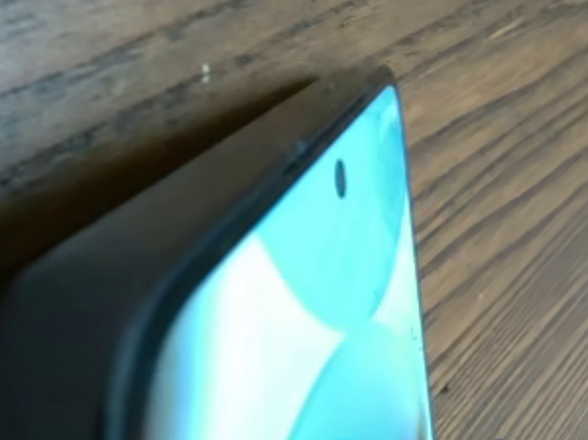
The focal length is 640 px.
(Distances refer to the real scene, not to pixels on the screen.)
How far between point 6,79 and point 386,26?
5.3 centimetres

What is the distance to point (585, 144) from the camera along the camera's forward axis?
0.490ft

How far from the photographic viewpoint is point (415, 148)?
4.09 inches

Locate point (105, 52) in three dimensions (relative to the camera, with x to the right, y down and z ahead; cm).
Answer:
(-1.8, -1.6, 6.8)

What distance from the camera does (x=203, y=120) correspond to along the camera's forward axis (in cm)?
7.7

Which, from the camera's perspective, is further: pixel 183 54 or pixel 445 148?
pixel 445 148

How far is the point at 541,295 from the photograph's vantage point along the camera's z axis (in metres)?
0.145

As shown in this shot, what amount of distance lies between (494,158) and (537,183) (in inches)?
0.82

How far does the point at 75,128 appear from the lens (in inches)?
2.65

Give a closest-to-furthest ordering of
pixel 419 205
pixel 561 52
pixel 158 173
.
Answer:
pixel 158 173, pixel 419 205, pixel 561 52

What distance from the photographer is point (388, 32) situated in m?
0.096

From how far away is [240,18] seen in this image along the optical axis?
78mm

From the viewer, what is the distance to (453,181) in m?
0.112

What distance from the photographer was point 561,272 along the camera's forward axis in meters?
0.150

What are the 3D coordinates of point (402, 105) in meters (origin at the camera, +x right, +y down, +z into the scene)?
(0.017, -0.018, 0.100)

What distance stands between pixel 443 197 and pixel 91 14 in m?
0.065

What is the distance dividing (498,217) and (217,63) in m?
0.072

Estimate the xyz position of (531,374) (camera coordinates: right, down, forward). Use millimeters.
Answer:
(58, 38, 148)

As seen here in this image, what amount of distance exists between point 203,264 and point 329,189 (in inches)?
0.80

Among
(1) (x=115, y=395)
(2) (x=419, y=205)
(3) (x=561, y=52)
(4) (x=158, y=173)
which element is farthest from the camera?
(3) (x=561, y=52)

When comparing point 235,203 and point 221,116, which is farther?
point 221,116

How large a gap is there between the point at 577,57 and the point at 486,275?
2.25 inches

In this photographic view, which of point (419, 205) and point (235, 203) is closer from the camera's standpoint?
point (235, 203)
